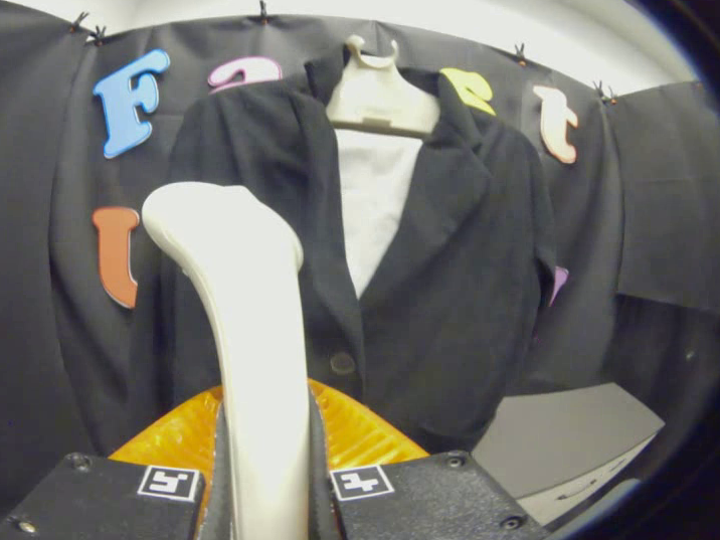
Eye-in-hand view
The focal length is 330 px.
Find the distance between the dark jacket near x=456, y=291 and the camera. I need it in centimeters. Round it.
30 cm
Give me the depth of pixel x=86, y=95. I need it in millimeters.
548 mm
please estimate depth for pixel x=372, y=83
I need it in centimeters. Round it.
31 cm
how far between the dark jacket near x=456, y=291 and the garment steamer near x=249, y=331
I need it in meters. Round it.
0.23 m
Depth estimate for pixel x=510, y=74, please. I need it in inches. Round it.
29 in
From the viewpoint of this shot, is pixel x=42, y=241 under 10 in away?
no
